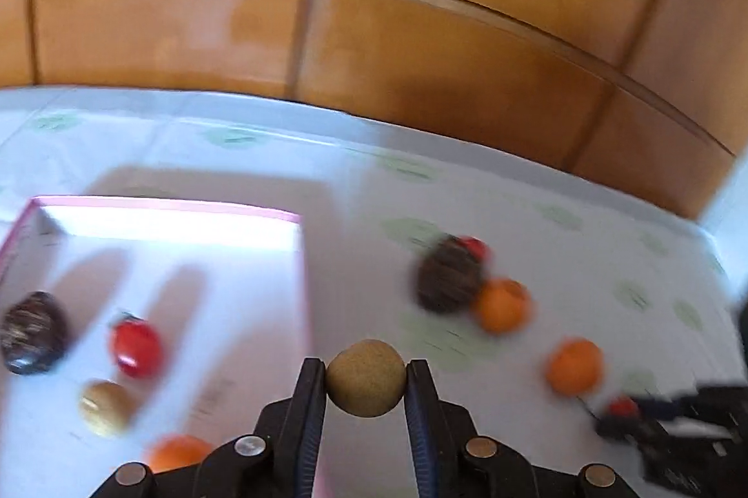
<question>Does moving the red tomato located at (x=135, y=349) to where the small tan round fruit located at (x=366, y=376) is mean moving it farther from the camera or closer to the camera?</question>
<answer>closer</answer>
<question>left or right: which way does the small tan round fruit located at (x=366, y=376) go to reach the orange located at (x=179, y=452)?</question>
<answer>left</answer>
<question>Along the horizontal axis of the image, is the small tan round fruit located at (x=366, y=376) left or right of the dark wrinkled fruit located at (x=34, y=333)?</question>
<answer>right</answer>
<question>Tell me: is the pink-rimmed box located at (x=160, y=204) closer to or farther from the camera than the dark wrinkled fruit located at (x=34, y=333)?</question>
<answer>farther</answer>
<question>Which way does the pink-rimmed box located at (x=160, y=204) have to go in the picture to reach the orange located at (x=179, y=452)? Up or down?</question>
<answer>down</answer>
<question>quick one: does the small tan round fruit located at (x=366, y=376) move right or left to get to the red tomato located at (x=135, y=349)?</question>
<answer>left</answer>
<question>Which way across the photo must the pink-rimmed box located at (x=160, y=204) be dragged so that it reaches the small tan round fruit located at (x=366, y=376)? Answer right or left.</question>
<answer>right</answer>
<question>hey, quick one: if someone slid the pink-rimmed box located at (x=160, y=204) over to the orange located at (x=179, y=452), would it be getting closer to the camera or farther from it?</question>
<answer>closer</answer>
